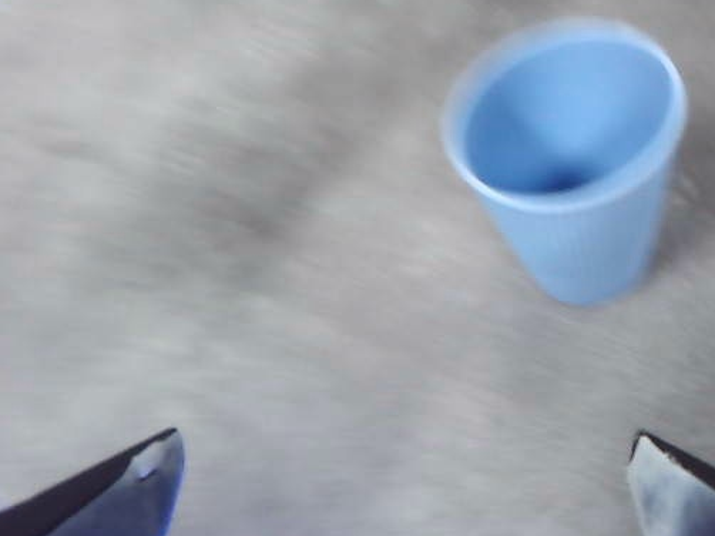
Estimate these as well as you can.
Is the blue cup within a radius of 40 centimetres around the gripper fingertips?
yes
